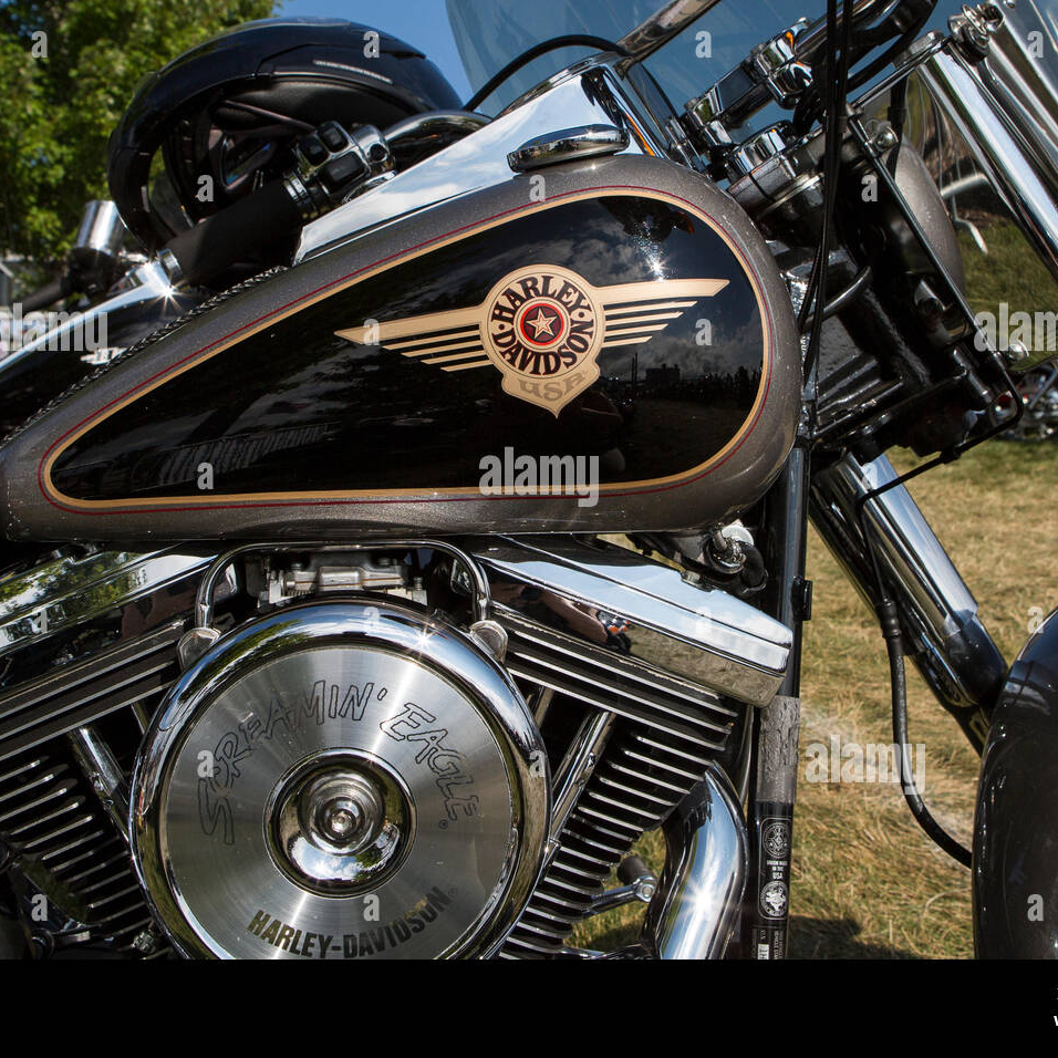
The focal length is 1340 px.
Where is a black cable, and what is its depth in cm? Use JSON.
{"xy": [903, 703], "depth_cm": 77.8}
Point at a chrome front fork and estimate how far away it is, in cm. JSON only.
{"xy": [911, 583], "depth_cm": 81.2}
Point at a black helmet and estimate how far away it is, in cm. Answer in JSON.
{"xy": [256, 114], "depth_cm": 85.7}
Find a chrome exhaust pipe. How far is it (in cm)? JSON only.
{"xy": [698, 875], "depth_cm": 71.4}
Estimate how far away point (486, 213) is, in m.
0.666
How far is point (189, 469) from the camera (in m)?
0.672
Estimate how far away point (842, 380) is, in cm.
78.5
